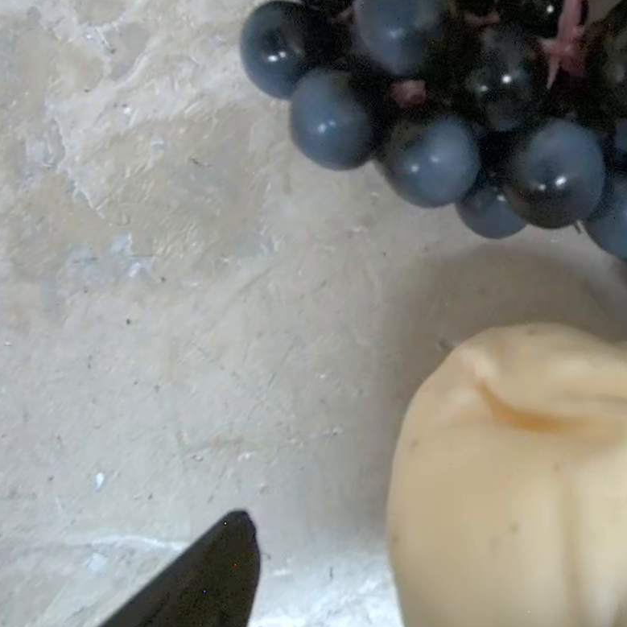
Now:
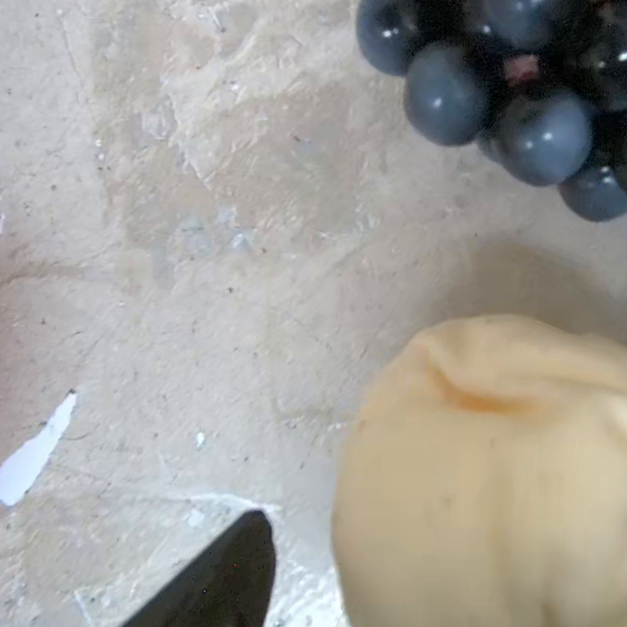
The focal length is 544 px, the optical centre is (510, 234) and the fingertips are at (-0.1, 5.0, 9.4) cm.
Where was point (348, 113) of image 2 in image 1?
[249, 134]
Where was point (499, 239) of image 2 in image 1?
[407, 257]
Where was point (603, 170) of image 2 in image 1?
[494, 189]
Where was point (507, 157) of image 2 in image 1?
[394, 180]
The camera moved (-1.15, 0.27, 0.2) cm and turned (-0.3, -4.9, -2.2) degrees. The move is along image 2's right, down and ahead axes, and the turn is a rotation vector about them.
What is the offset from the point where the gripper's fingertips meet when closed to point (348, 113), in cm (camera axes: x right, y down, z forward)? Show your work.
In image 1: (249, 134)
Lens distortion: small
Corrected for the turn = (249, 134) rotated by (0.3, 4.9, 2.2) degrees = (308, 126)
Disparity in x = 308 - 348 = -40 px
Pixels from centre = 308 - 510 = -202 px
Depth = (focal length × move right - pixels from centre × move ahead) / disparity = (544 × (-1.15) - (-202) × 0.2) / (-40) = (-625.6 - (-40.4)) / (-40) = -585.2 / (-40) = 14.6 cm
Right of the camera ≈ -4.4 cm
Down from the camera ≈ -3.1 cm
Offset = (right, down, depth) - fingertips = (-4.4, -3.1, 14.6) - (-0.1, 5.0, 9.4) = (-4.3, -8.1, 5.2) cm
Is that point where the fingertips would close? no
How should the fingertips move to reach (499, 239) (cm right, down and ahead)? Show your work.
In image 1: (407, 257)
Lens distortion: small
Corrected for the turn = (407, 257) rotated by (0.3, 4.9, 2.2) degrees = (454, 251)
Disparity in x = 454 - 499 = -45 px
Pixels from centre = 454 - 510 = -56 px
Depth = (focal length × move right - pixels from centre × move ahead) / disparity = (544 × (-1.15) - (-56) × 0.2) / (-45) = (-625.6 - (-11.2)) / (-45) = -614.4 / (-45) = 13.7 cm
Right of the camera = (x - centre x) × depth / focal length = (499 - 510) × 13.7 / 544 = -0.3 cm
Down from the camera = (y - centre y) × depth / focal length = (239 - 234) × 13.7 / 544 = 0.1 cm
Offset = (right, down, depth) - fingertips = (-0.3, 0.1, 13.7) - (-0.1, 5.0, 9.4) = (-0.2, -4.9, 4.3) cm
Is that point where the fingertips would close? no
